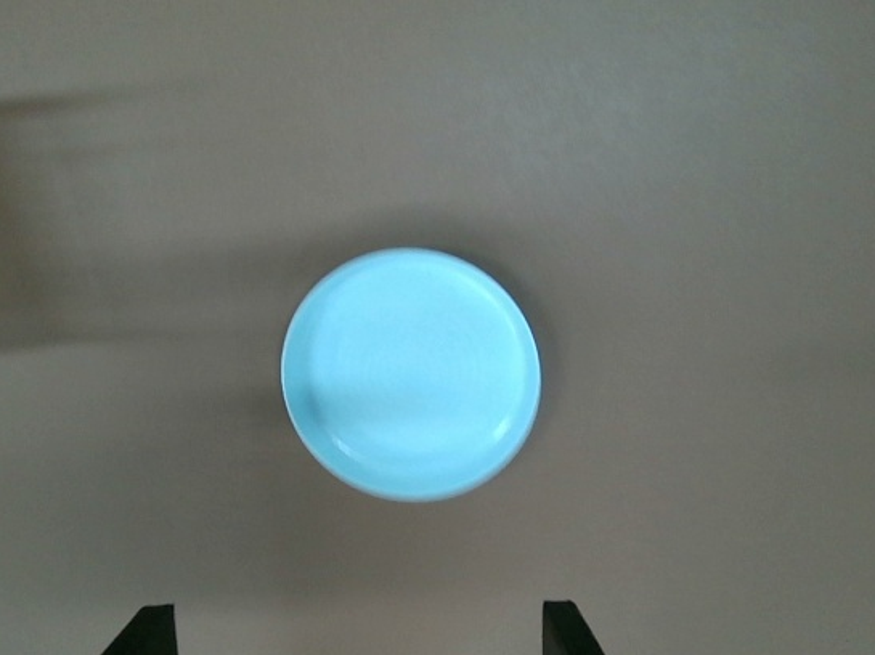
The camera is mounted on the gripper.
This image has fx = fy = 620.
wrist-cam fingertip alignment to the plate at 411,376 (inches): right by 0.9, up by 1.3
